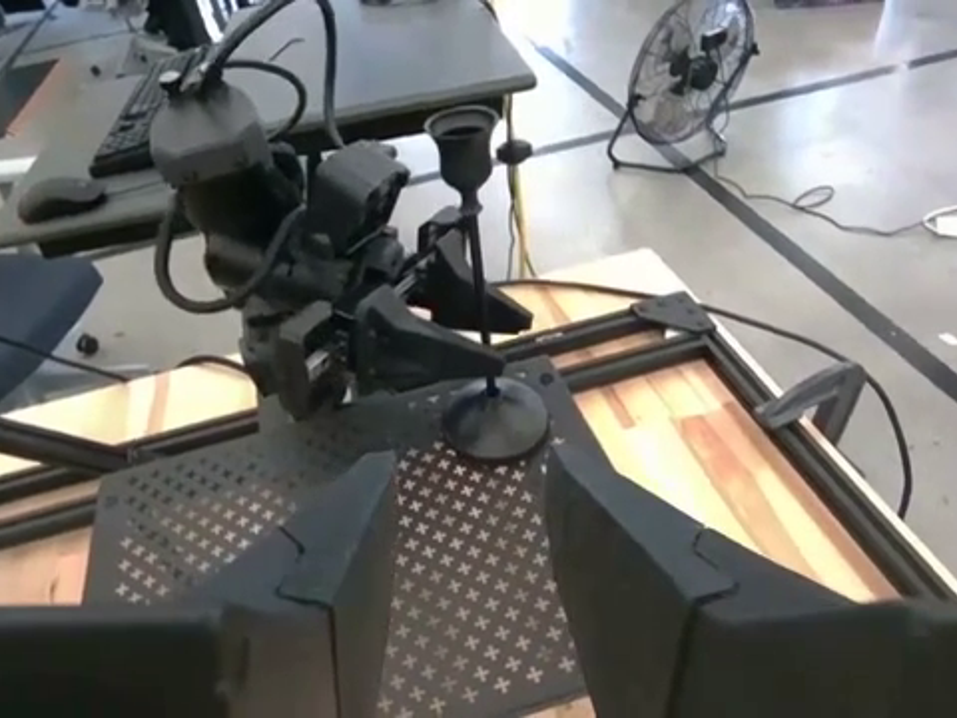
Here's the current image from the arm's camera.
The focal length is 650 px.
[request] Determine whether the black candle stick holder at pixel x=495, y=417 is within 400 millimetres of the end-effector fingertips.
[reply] yes
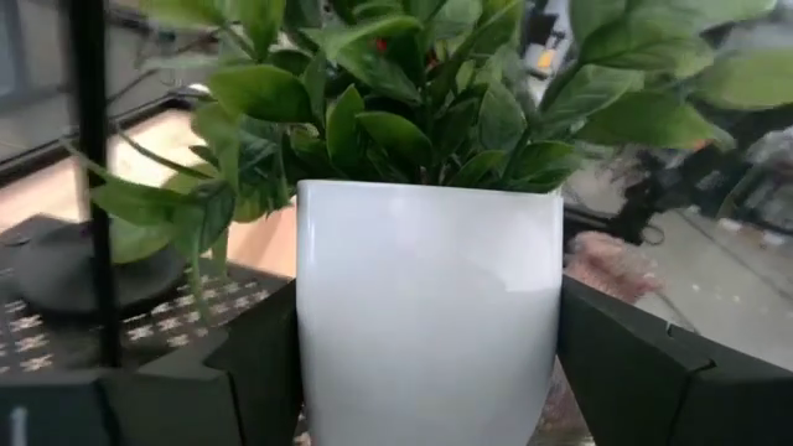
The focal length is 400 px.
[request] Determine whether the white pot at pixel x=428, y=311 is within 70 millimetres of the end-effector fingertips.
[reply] yes
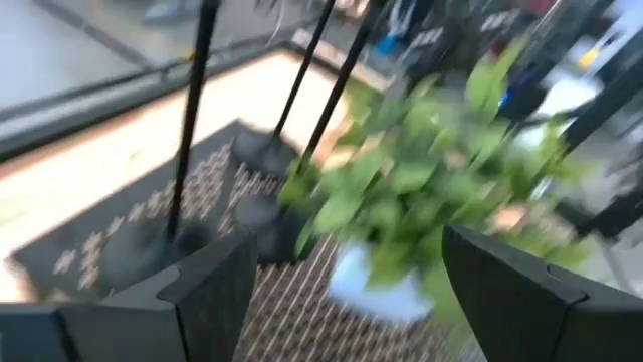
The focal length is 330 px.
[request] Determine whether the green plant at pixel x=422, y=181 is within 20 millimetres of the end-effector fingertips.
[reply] no
